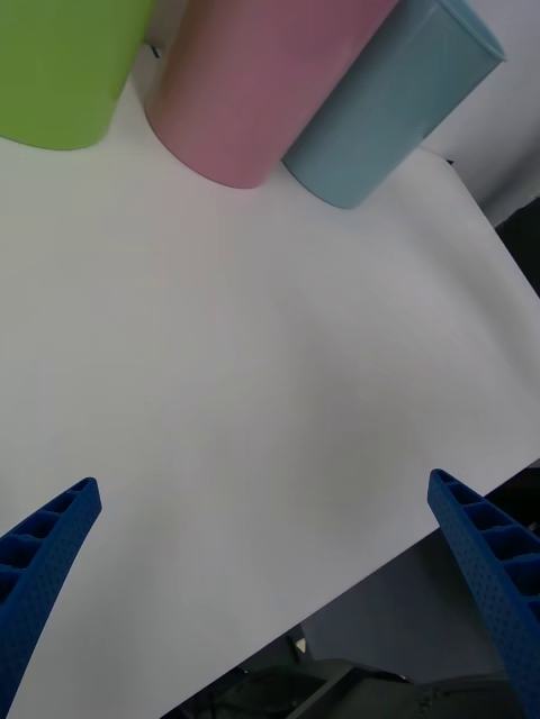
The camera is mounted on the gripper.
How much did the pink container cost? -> Can't tell from the photo.
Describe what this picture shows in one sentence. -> A white table seen from above, with a green, a pink and a blue-grey container standing near its back edge and two blue gripper fingers in the lower corners.
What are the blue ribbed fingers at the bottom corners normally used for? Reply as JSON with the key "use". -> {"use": "gripping and picking up objects"}
is the point located at (61, 67) closer than 8 in to the camera -> No.
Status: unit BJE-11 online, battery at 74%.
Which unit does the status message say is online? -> The unit online is BJE-11.
